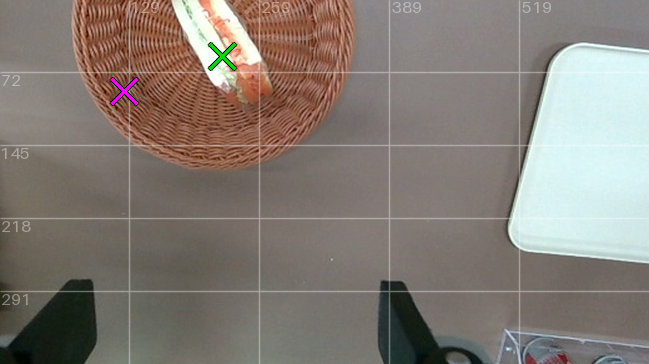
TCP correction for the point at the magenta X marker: 0.158 m to the left and 0.035 m up.
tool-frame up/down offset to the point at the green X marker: 0.075 m up.
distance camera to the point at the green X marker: 0.451 m.
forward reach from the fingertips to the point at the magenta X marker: 0.394 m.
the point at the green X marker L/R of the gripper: Left.
